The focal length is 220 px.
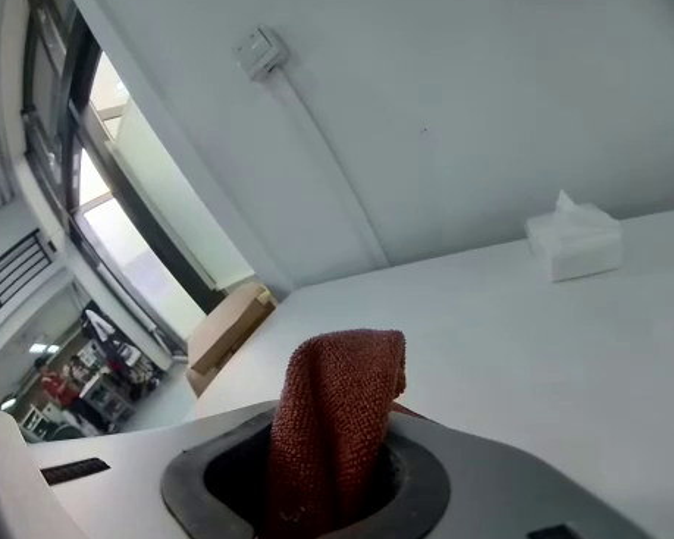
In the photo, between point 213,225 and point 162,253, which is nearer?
point 213,225

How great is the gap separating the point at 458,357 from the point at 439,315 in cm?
7.3

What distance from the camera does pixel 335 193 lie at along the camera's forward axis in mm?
451

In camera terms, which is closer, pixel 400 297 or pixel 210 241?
pixel 400 297

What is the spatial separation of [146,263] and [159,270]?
18.4 centimetres

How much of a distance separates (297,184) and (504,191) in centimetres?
39.5

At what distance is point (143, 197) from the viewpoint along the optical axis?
106.6 cm

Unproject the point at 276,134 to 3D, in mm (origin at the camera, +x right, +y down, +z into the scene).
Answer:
(-115, -278, 412)

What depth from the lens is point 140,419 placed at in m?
1.77

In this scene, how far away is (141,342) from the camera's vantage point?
2.39m

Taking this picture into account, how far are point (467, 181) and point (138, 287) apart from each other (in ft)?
9.92

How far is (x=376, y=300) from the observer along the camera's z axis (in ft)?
1.24

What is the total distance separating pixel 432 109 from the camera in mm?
319

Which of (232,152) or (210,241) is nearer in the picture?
(232,152)

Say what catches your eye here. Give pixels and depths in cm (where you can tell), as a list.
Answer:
- white tissue box (571, 240)
- cloth (331, 403): 6.8 cm

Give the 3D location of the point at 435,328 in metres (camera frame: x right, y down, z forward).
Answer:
(0.123, 0.070, 0.262)

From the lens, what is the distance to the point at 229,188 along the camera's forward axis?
1.639 ft

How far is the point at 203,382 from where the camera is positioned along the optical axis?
456 mm
